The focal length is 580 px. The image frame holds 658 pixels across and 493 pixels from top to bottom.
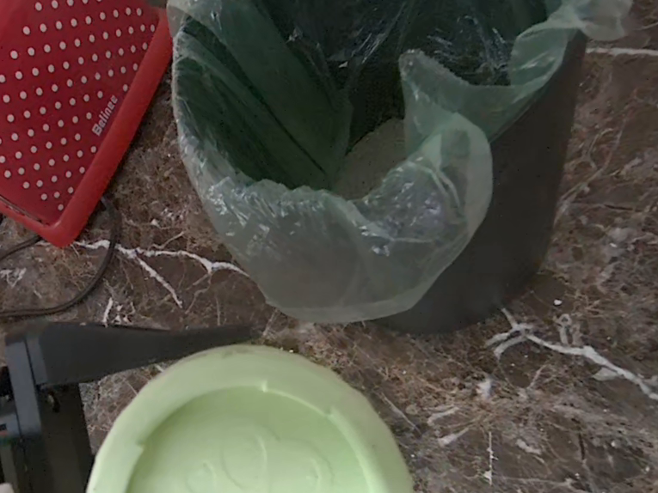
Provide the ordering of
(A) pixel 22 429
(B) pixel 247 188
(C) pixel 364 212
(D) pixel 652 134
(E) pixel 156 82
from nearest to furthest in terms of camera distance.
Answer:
(A) pixel 22 429 < (C) pixel 364 212 < (B) pixel 247 188 < (D) pixel 652 134 < (E) pixel 156 82

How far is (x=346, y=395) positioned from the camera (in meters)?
0.135

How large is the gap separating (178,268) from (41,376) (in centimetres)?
39.8

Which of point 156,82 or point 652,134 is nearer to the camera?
point 652,134

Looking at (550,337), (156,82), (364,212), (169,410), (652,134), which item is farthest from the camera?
(156,82)

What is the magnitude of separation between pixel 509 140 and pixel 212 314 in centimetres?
35.1

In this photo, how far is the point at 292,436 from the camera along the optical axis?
5.30 inches

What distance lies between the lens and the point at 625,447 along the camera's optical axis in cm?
42.3

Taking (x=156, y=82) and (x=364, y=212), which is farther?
(x=156, y=82)

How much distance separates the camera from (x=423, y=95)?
0.251 m

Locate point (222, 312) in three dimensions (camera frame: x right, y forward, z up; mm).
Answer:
(-104, 540, -59)

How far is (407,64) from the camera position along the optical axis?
262 millimetres

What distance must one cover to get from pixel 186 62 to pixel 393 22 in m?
0.170

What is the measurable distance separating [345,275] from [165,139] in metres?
0.436

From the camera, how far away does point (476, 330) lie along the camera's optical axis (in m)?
0.474

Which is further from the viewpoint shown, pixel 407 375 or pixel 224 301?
pixel 224 301

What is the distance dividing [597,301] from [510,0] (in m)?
0.205

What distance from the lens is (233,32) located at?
13.66 inches

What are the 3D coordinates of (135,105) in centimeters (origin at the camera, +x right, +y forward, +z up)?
(-21.6, 62.7, 14.6)

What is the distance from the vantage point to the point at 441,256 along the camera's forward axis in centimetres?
23.8

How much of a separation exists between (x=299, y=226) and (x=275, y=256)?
0.022m

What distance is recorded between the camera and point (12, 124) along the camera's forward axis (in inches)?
20.39

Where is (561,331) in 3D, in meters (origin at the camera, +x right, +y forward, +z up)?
(0.159, 0.459, -0.060)
